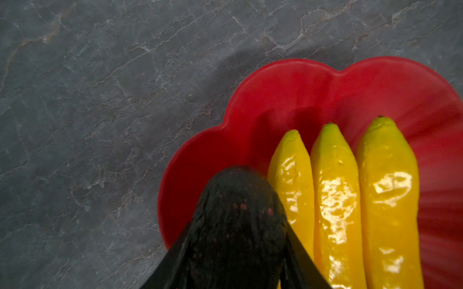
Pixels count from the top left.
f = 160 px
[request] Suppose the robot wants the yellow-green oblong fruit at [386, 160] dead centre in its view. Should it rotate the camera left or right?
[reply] Right.
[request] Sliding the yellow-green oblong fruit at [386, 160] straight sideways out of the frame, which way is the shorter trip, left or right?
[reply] Right.
